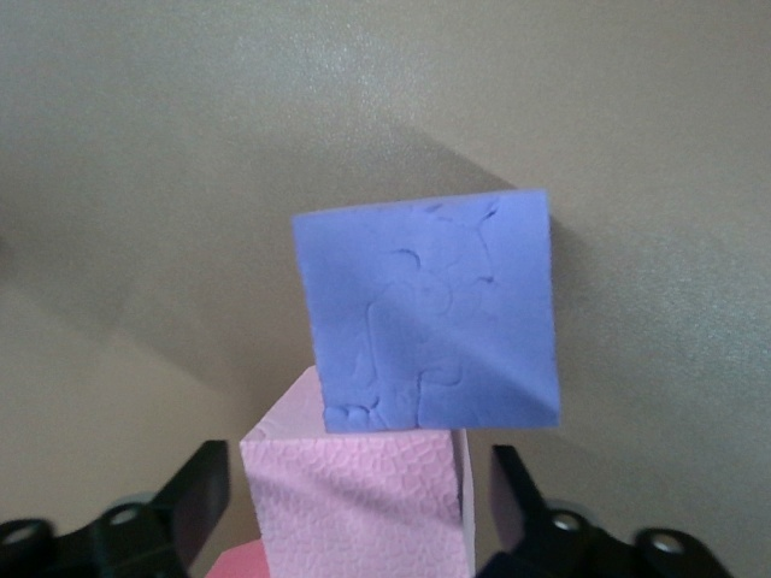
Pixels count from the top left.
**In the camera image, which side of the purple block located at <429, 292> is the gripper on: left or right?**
left

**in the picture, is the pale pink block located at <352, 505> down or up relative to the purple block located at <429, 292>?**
down

